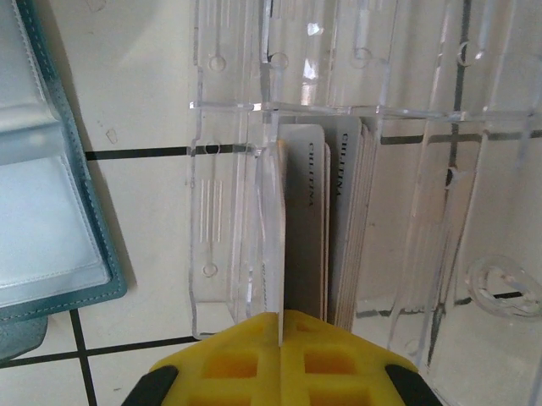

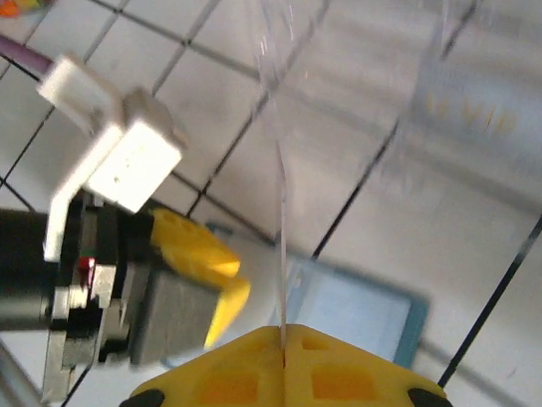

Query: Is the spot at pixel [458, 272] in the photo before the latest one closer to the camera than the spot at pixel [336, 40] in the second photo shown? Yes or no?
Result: Yes.
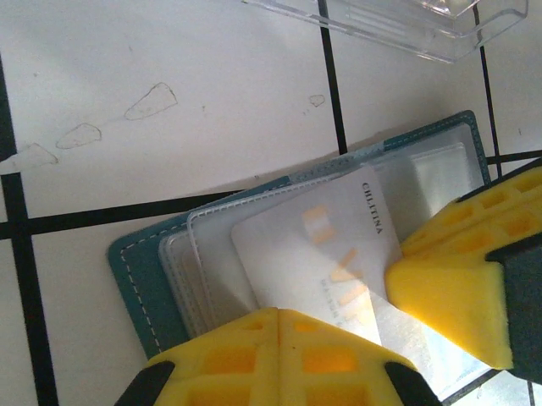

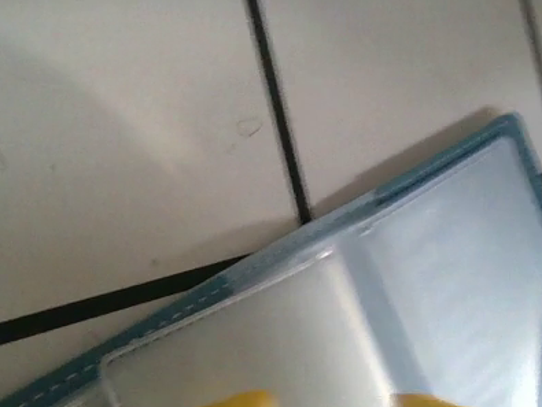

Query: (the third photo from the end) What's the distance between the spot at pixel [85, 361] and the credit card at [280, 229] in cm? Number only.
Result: 14.4
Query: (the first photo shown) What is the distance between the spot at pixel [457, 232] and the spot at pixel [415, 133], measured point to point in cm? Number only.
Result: 6.4
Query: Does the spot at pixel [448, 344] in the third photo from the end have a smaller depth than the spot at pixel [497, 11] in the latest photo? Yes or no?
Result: No.
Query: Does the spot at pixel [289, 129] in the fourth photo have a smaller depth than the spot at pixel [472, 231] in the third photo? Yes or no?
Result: No.
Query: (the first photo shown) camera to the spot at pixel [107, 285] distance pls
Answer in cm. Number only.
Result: 15.8
